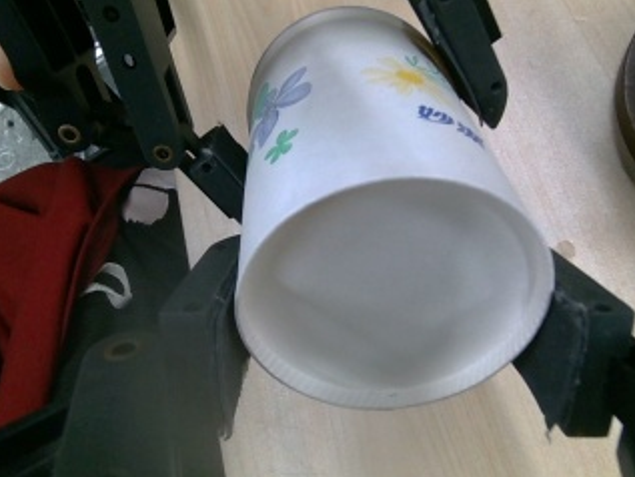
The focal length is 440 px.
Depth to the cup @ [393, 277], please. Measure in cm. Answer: 6.3 cm
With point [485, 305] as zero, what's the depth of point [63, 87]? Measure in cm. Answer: 3.3 cm
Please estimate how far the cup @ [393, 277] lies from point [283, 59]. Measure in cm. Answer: 5.5 cm
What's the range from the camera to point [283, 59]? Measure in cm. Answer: 9.2 cm
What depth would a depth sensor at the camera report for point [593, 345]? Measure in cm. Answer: 6.4 cm
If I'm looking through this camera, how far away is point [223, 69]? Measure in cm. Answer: 22.6 cm
